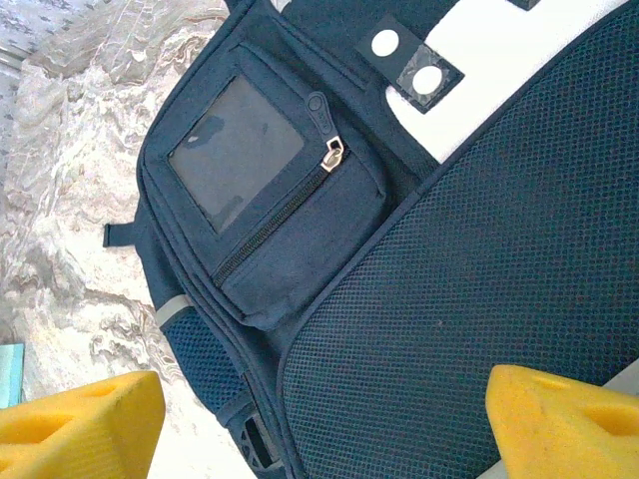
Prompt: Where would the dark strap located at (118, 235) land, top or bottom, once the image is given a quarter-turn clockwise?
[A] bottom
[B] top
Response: B

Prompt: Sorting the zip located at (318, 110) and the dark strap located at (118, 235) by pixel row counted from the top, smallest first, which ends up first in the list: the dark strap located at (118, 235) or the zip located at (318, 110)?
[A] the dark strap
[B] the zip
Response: B

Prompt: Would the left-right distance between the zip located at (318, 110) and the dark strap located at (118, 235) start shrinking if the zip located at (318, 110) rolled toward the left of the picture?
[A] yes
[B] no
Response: A

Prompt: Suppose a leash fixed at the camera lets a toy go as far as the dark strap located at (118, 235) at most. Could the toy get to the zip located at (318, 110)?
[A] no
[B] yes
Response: B

